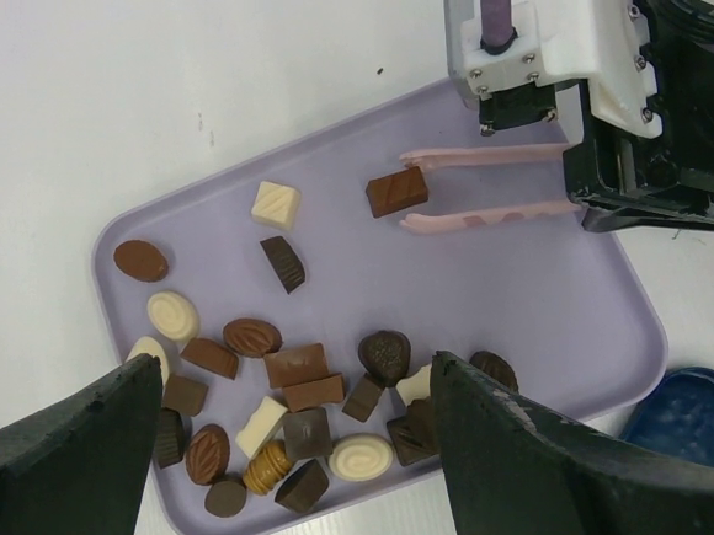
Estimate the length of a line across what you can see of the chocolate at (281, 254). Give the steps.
Actual span ≈ 3.6 cm
Endpoints: (271, 237), (298, 285)
Span in pixels = √((298 - 271)² + (285 - 237)²) = 55 px
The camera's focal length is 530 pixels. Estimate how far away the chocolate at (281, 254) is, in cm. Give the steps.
Distance from the camera = focal length × actual span / span in pixels = 530 × 3.6 / 55 = 34.7 cm
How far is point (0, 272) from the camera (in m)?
0.37
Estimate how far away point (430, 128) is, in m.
0.34
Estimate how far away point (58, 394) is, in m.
0.35
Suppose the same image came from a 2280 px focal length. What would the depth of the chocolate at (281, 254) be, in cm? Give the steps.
Distance from the camera = focal length × actual span / span in pixels = 2280 × 3.6 / 55 = 149.2 cm
